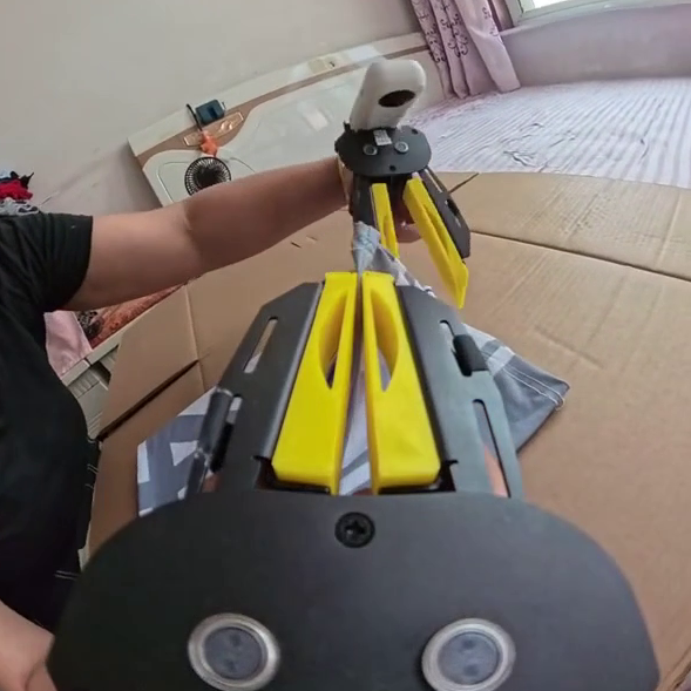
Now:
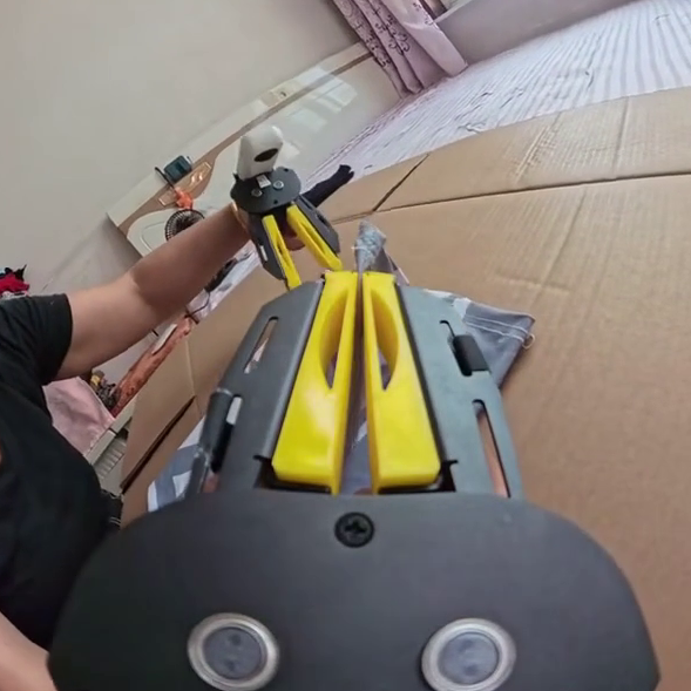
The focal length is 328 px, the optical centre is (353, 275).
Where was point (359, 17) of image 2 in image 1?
[426, 7]
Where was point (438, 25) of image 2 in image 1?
[502, 38]
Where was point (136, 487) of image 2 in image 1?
[118, 439]
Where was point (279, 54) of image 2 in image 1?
[338, 23]
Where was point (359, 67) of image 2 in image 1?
[413, 57]
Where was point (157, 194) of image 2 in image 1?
[183, 132]
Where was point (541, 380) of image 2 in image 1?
[564, 442]
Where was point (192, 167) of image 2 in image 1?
[225, 114]
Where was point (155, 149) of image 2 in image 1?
[191, 86]
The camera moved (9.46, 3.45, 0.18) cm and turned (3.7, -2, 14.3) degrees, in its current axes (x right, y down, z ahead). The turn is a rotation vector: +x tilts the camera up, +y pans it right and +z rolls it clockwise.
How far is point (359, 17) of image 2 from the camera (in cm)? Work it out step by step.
In image 1: (426, 7)
Lens distortion: too large to triangulate
Estimated depth ≈ 245.3 cm
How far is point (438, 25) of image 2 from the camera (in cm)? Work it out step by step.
In image 1: (502, 38)
Lens distortion: too large to triangulate
Estimated depth ≈ 226.3 cm
